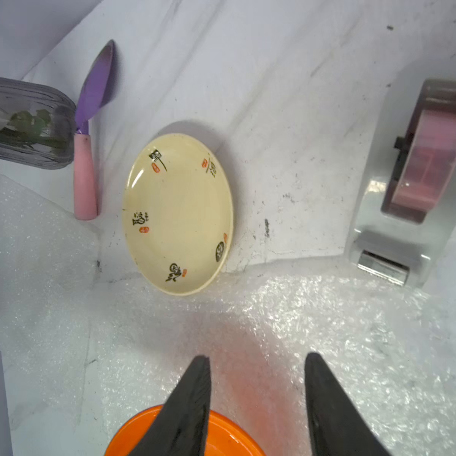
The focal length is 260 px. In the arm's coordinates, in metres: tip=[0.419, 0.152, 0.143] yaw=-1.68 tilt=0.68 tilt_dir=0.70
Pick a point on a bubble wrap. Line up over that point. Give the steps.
Bubble wrap: pixel (279, 311)
Spot straight below the gripper: (334, 291)
Gap right in the image ≈ -0.047 m
Gap up in the image ≈ -0.023 m
Image right, in the arm's axes = (cos(yaw), sin(yaw)) = (cos(-1.68), sin(-1.68)) = (-0.109, -0.994)
Image up, in the arm's axes = (-sin(yaw), cos(yaw)) = (0.994, -0.109)
Move = gap right × image right + gap up × image up = -0.047 × (-0.109, -0.994) + (-0.023) × (0.994, -0.109) = (-0.018, 0.049) m
New position = tip + move = (0.419, 0.152) + (-0.018, 0.049) = (0.401, 0.201) m
Length of the move = √((-0.018)² + 0.049²) = 0.052 m
Lined up before moving (within 0.02 m)? 0.052 ≥ 0.02, so no
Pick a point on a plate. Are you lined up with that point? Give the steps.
Plate: pixel (178, 201)
Spot straight below the gripper: (334, 291)
Gap right in the image ≈ -0.160 m
Gap up in the image ≈ 0.069 m
Image right, in the arm's axes = (cos(yaw), sin(yaw)) = (cos(-1.68), sin(-1.68)) = (-0.109, -0.994)
Image up, in the arm's axes = (-sin(yaw), cos(yaw)) = (0.994, -0.109)
Move = gap right × image right + gap up × image up = -0.160 × (-0.109, -0.994) + 0.069 × (0.994, -0.109) = (0.086, 0.152) m
New position = tip + move = (0.419, 0.152) + (0.086, 0.152) = (0.505, 0.304) m
Length of the move = √(0.086² + 0.152²) = 0.175 m
Lined up (within 0.02 m)? 0.175 ≥ 0.02, so no
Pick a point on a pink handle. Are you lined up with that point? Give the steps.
Pink handle: pixel (84, 179)
Spot straight below the gripper: (334, 291)
Gap right in the image ≈ -0.301 m
Gap up in the image ≈ 0.098 m
Image right, in the arm's axes = (cos(yaw), sin(yaw)) = (cos(-1.68), sin(-1.68)) = (-0.109, -0.994)
Image up, in the arm's axes = (-sin(yaw), cos(yaw)) = (0.994, -0.109)
Move = gap right × image right + gap up × image up = -0.301 × (-0.109, -0.994) + 0.098 × (0.994, -0.109) = (0.130, 0.289) m
New position = tip + move = (0.419, 0.152) + (0.130, 0.289) = (0.549, 0.441) m
Length of the move = √(0.130² + 0.289²) = 0.317 m
Lined up (within 0.02 m)? 0.317 ≥ 0.02, so no
